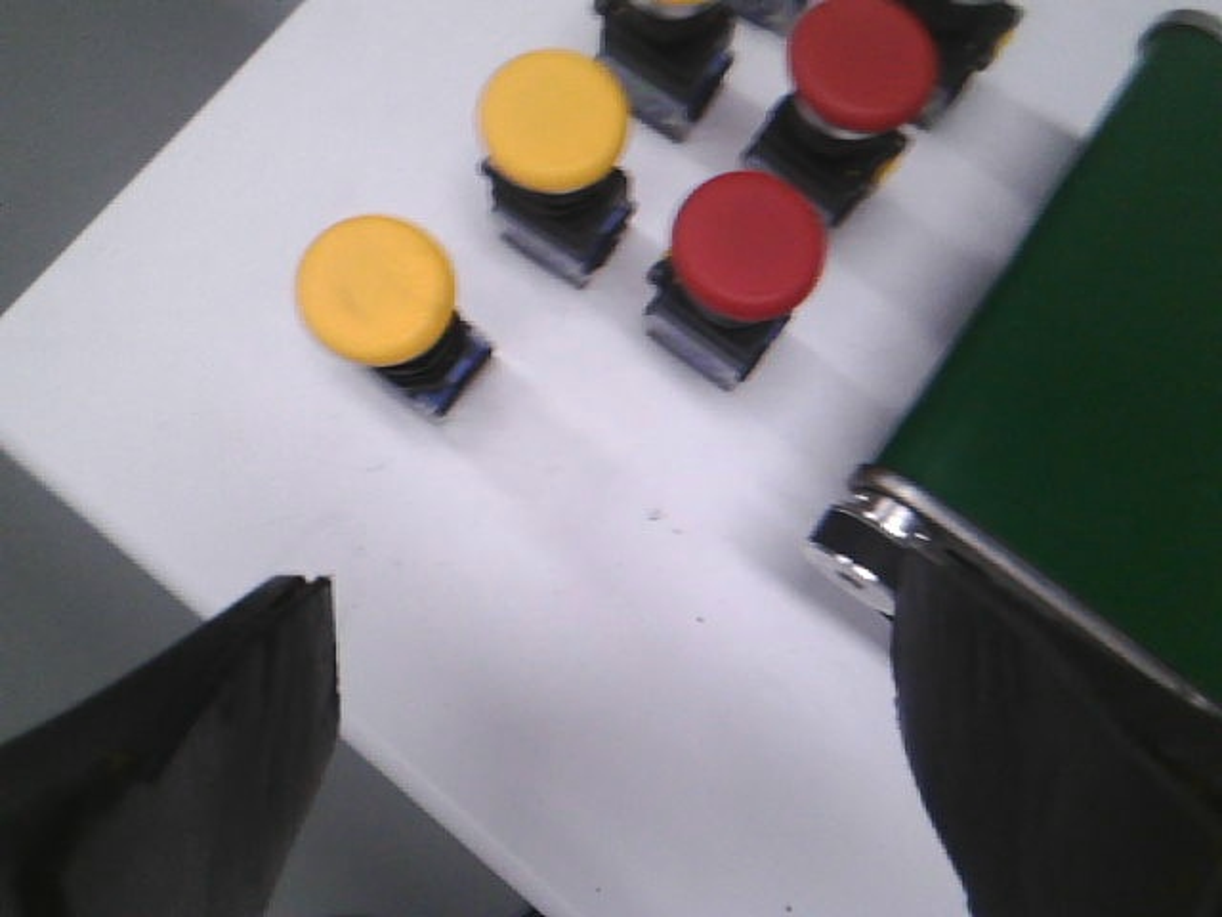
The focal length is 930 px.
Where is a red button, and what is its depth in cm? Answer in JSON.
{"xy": [749, 239], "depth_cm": 22.8}
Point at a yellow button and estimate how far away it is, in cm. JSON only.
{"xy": [554, 106], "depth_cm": 23.5}
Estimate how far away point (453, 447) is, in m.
0.292
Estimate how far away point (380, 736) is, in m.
0.273
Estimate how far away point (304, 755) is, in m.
0.103
